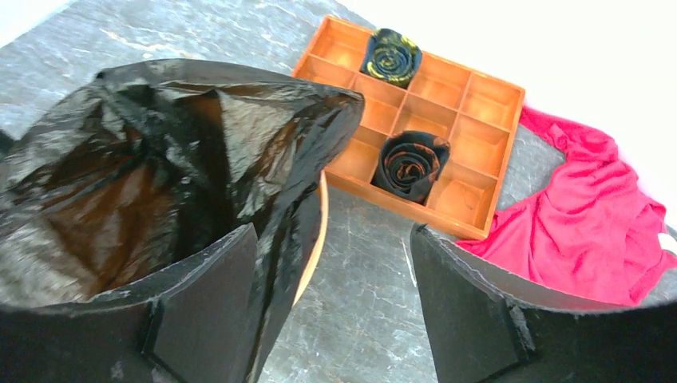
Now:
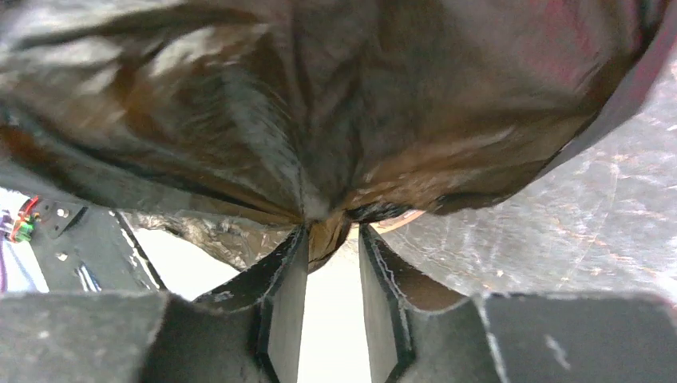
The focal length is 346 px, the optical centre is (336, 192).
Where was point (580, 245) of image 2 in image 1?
[356, 336]
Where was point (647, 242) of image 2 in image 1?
[384, 334]
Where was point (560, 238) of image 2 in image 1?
[347, 332]
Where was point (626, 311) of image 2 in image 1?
on the gripper
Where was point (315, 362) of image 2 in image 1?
out of view
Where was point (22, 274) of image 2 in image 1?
out of view
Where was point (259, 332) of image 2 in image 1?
on the gripper
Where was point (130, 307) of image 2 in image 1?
on the gripper
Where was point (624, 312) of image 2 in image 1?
on the gripper
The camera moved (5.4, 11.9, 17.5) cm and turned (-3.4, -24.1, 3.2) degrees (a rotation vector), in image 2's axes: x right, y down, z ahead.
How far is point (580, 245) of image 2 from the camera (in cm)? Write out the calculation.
In image 1: (356, 336)
Lens distortion: small
With the camera's turn undone = (356, 336) rotated by (3.4, 24.1, -3.2) degrees = (522, 323)
Parallax in y = 323 − 245 = 78 px
Pixels from centre = 323 − 192 = 131 px
Depth = (focal length × move down − pixels from centre × move ahead) ÷ parallax = (346 × 11.9 − 131 × 17.5) ÷ 78 = (4117.4 − 2292.5) ÷ 78 = 1824.9 ÷ 78 = 23.4 cm
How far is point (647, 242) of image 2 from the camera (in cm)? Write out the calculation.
In image 1: (384, 334)
Lens distortion: small
With the camera's turn undone = (384, 334) rotated by (3.4, 24.1, -3.2) degrees = (558, 324)
Parallax in x = 558 − 647 = -89 px
Pixels from centre = 558 − 336 = 222 px
Depth = (focal length × move right − pixels from centre × move ahead) ÷ parallax = (346 × 5.4 − 222 × 17.5) ÷ (-89) = (1868.4 − 3885) ÷ (-89) = -2016.6 ÷ (-89) = 22.7 cm
